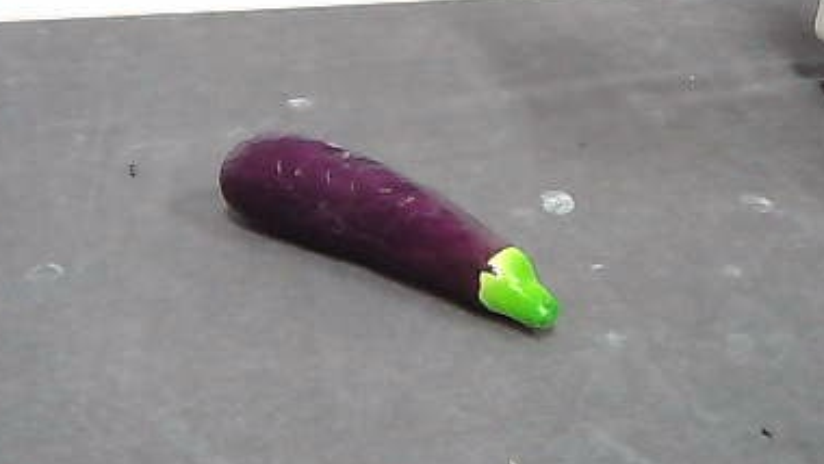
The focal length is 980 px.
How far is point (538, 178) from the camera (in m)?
0.48
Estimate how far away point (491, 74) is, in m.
0.59
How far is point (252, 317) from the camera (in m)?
0.38
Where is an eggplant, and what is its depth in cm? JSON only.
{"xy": [309, 191], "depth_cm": 40.3}
